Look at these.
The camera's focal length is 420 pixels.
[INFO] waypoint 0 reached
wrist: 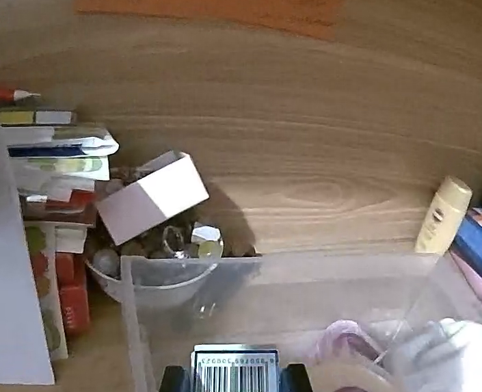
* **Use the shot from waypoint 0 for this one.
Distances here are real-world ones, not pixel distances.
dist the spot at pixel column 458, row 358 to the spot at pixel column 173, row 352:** 19.2 cm
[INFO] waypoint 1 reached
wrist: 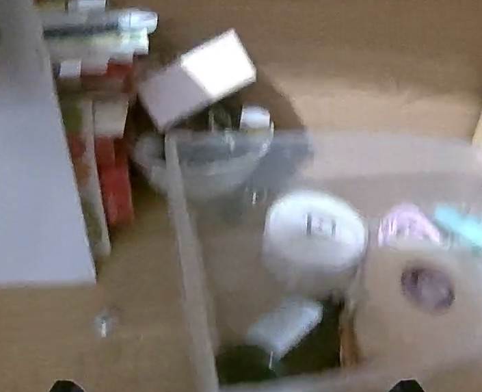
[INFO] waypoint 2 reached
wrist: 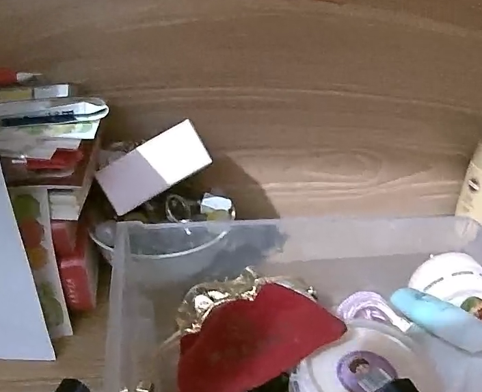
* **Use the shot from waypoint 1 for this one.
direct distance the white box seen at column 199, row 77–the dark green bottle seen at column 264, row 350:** 16.9 cm
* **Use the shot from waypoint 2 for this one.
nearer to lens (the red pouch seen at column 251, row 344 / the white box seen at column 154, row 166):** The red pouch
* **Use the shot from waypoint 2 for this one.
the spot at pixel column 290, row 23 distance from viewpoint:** 30.9 cm
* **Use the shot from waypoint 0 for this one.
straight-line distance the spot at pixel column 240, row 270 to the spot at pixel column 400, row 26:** 25.6 cm
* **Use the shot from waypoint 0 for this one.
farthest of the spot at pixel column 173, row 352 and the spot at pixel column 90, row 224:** The spot at pixel column 173, row 352
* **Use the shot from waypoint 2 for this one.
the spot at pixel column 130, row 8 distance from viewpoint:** 27.8 cm
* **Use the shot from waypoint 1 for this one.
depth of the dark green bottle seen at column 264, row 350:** 16.4 cm
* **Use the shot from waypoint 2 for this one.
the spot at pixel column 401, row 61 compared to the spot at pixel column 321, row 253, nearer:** The spot at pixel column 321, row 253
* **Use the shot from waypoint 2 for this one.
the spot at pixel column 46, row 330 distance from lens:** 22.7 cm
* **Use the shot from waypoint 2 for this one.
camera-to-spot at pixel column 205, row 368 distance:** 17.8 cm
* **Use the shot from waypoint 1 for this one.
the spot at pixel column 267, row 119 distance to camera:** 29.9 cm
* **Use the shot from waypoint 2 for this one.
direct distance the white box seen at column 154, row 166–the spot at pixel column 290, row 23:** 15.4 cm
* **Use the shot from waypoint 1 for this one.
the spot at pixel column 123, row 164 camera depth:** 25.1 cm
